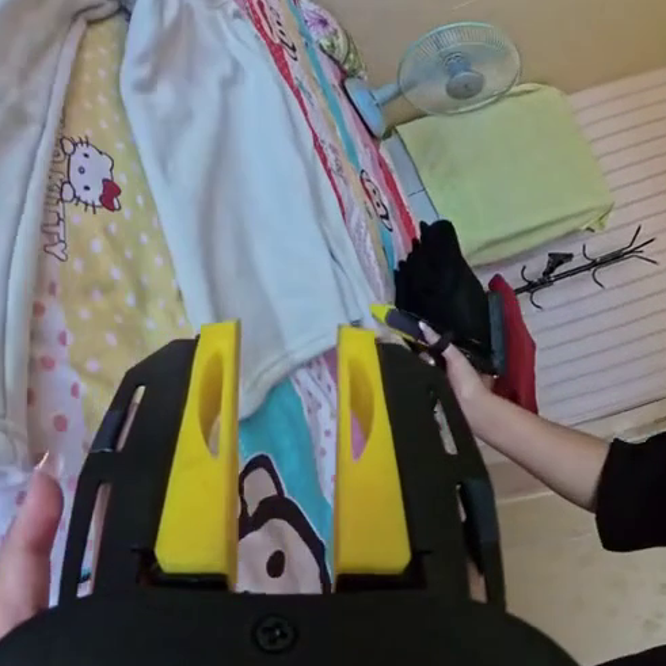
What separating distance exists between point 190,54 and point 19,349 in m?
0.432

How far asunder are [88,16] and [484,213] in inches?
94.78

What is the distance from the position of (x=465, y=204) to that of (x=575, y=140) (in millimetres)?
925

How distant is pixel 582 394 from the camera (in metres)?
2.575

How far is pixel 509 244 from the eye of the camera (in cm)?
235.6

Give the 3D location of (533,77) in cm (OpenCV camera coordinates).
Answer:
(139.3, -169.8, 207.7)

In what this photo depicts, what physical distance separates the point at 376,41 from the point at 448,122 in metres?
0.912

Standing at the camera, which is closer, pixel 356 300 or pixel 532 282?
pixel 356 300

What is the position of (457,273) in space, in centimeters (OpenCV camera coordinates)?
(30.0, -14.1, 89.0)

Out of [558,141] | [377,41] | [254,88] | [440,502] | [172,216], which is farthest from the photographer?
[558,141]

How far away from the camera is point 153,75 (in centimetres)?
30.8

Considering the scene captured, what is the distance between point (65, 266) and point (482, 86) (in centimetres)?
158.8

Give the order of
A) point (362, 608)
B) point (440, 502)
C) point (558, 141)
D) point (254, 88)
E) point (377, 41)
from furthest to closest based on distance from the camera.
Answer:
point (558, 141) > point (377, 41) > point (254, 88) > point (440, 502) > point (362, 608)

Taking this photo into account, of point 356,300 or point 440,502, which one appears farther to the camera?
point 356,300

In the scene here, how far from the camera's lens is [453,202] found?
2.323 m

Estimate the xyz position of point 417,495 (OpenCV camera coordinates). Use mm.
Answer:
(18, 34, 75)

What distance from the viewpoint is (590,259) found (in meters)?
2.244

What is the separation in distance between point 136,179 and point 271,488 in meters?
0.287

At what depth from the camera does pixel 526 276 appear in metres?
2.431

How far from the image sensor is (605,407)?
252.0 centimetres

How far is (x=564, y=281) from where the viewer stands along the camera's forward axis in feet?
8.055

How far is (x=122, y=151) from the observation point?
26.4 cm

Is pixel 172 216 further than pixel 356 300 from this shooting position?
No
